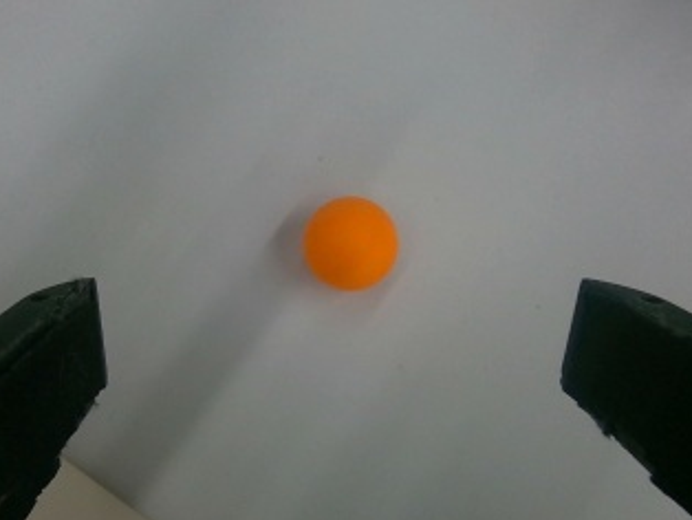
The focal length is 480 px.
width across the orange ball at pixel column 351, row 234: 4 cm.
